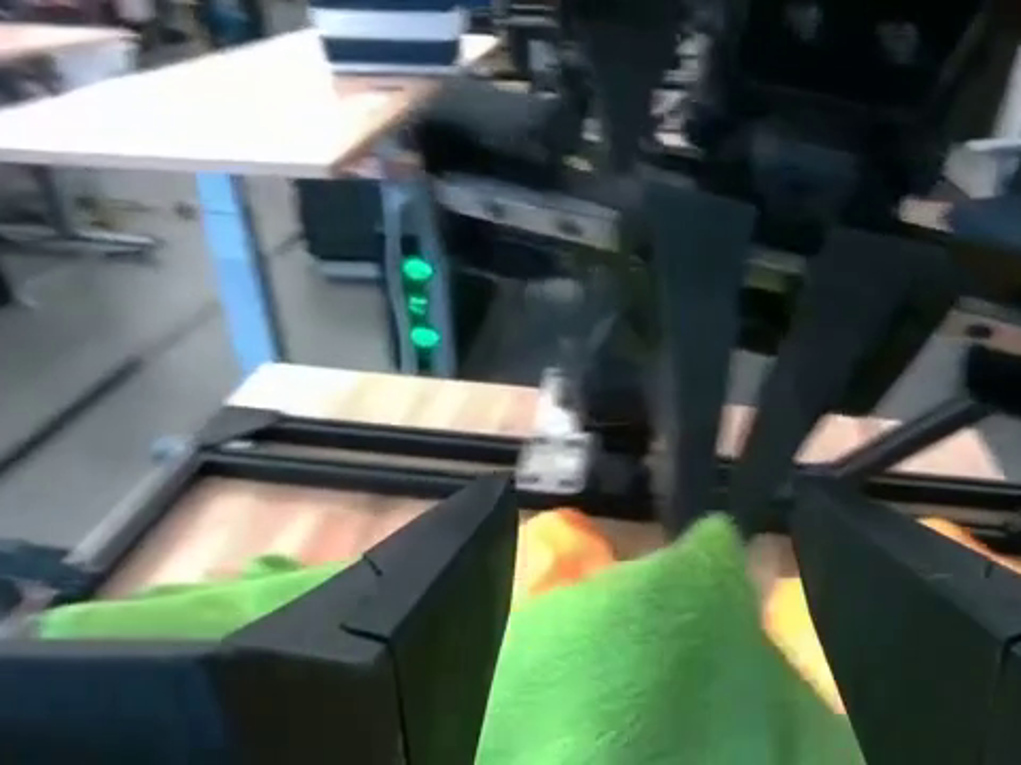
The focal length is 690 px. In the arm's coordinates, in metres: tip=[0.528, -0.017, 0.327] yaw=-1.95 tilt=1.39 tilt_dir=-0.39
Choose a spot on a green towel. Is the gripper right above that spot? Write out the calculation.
Green towel: pixel (660, 608)
Spot straight below the gripper: (658, 572)
Error right in the picture: about 0.000 m
Error up in the picture: about -0.005 m
Picture right, in the arm's axes = (cos(yaw), sin(yaw)) = (cos(-1.95), sin(-1.95)) = (-0.370, -0.929)
Picture up, in the arm's axes = (-sin(yaw), cos(yaw)) = (0.929, -0.370)
Move = error right * picture right + error up * picture up = 0.000 * (-0.370, -0.929) + (-0.005) * (0.929, -0.370) = (-0.005, 0.002) m
Goal = tip + move = (0.528, -0.017) + (-0.005, 0.002) = (0.523, -0.015) m
Length of the move = sqrt((-0.005)^2 + 0.002^2) = 0.005 m
Lined up (within 0.02 m)? 0.005 < 0.02, so yes
